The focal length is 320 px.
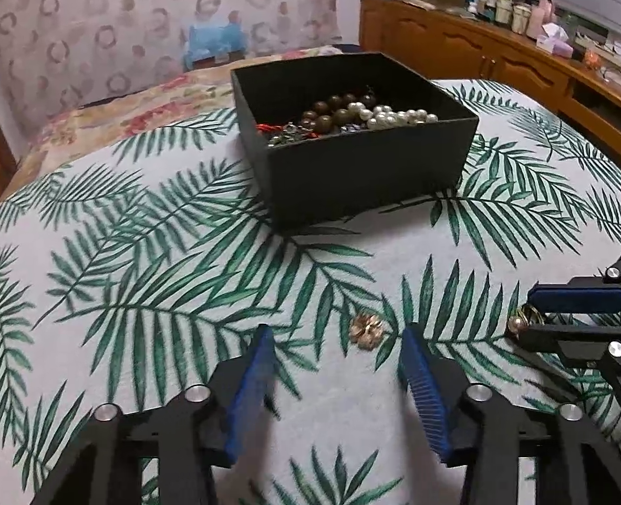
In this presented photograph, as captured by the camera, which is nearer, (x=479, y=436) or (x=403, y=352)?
(x=479, y=436)

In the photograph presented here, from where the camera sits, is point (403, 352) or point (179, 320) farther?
point (179, 320)

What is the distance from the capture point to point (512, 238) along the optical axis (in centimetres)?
17.5

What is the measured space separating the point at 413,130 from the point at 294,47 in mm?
2061

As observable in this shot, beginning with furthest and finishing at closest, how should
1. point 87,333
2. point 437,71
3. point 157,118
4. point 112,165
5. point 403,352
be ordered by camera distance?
point 437,71 → point 157,118 → point 112,165 → point 87,333 → point 403,352

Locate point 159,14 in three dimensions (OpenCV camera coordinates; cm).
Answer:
(-90.5, -135.2, 133.5)

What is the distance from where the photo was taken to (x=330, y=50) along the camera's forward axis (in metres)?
1.230

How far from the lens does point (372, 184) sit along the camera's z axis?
0.174 metres

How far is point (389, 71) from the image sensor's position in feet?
0.755

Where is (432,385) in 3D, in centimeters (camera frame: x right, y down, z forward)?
(3.3, 3.8, 8.0)

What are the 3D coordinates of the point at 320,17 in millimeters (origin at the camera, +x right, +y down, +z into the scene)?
(27, -1498, 1670)

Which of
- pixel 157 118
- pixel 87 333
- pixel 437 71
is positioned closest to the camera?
pixel 87 333

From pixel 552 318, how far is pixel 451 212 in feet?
0.302

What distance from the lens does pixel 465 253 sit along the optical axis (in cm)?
16.9

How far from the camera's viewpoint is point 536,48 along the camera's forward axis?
2.831 ft

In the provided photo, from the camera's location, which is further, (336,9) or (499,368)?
(336,9)

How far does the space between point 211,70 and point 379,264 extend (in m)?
1.313

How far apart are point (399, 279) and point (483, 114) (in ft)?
0.793

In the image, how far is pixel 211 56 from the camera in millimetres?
1551

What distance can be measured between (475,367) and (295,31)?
214.9cm

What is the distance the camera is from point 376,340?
0.138 m

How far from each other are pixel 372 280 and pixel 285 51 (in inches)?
82.37

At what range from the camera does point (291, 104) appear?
0.794 feet
